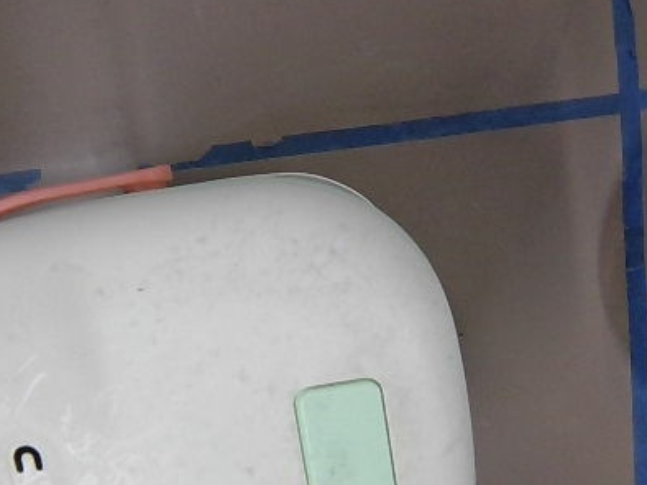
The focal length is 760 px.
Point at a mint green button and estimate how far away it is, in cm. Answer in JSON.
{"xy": [340, 416], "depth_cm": 22.2}
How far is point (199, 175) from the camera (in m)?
0.396
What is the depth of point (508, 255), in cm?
39.8
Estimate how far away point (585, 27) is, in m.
0.376
